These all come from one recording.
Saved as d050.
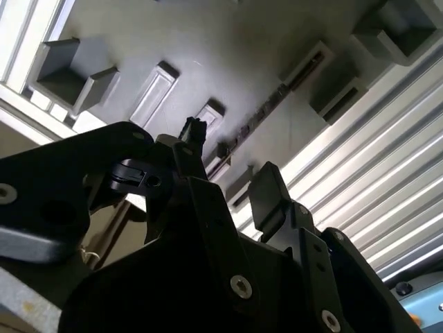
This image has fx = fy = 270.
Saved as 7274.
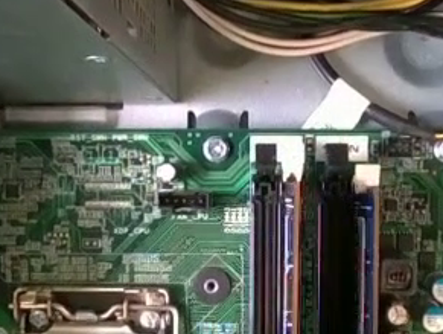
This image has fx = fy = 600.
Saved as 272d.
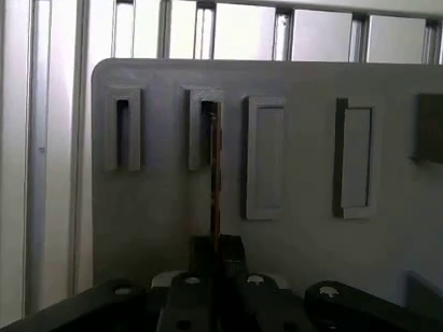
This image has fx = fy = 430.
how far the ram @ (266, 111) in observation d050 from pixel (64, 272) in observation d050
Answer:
0.174 metres.
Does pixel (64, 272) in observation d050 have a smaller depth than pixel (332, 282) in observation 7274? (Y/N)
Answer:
Y.
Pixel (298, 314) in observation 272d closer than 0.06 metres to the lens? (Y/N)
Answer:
N.
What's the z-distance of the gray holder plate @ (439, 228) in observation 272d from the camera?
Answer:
0.232 metres.
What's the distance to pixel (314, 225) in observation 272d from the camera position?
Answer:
0.219 metres.
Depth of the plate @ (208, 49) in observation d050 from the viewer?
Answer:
0.202 metres.
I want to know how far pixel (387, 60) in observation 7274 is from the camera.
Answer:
0.199 metres.
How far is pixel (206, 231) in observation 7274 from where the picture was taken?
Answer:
0.192 metres.
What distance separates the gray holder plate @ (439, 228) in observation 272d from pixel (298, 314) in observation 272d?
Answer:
0.162 metres.
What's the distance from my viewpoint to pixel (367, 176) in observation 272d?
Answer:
0.213 metres.
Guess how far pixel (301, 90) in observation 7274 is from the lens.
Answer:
0.199 metres.
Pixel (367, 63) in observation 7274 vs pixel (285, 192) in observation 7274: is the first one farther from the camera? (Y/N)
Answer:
Y.
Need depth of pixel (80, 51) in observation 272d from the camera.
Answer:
0.196 metres.
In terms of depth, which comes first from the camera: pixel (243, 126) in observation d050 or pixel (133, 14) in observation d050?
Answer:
Pixel (133, 14) in observation d050.
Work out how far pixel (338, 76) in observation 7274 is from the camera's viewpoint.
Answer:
0.194 metres.
